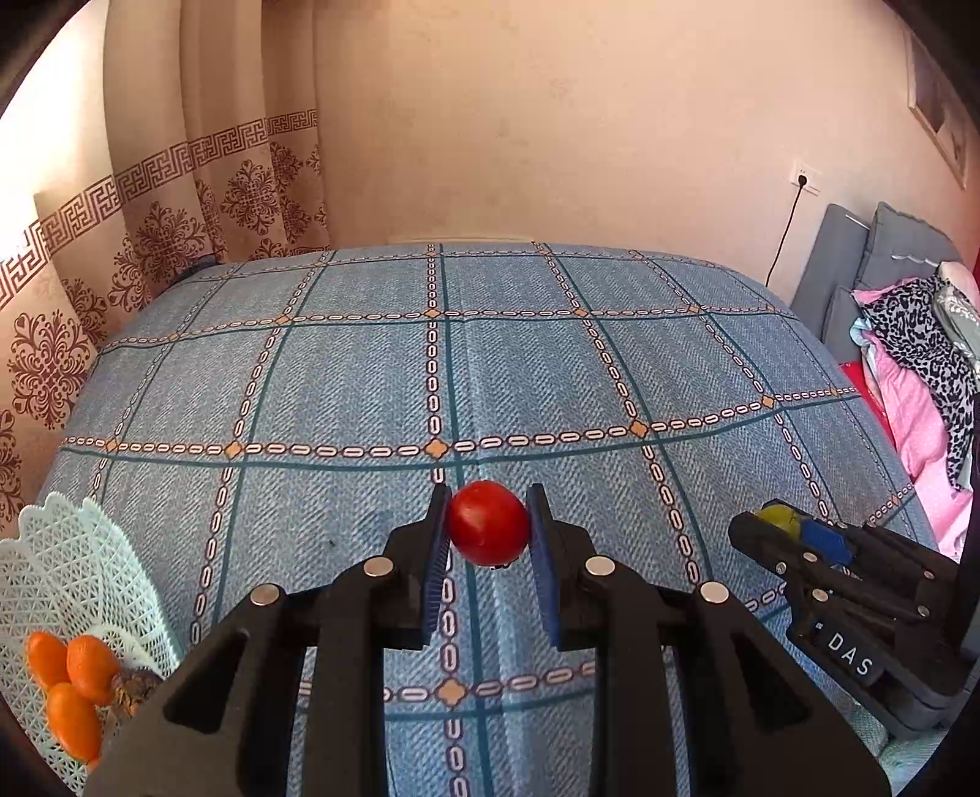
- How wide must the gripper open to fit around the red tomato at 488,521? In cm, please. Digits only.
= 2.4
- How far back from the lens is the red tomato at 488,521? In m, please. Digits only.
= 0.106
